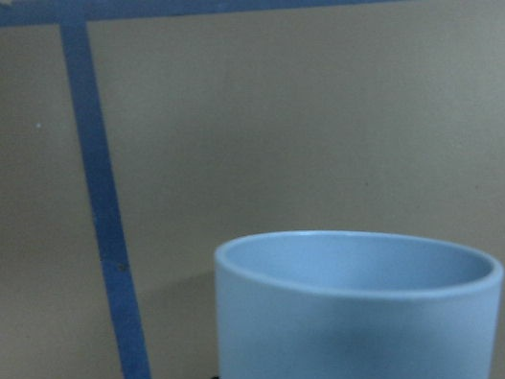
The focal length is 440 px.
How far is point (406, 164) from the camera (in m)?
0.19
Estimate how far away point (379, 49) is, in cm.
18.9
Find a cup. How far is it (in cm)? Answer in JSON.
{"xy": [356, 335], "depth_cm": 10.1}
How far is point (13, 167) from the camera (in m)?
0.16
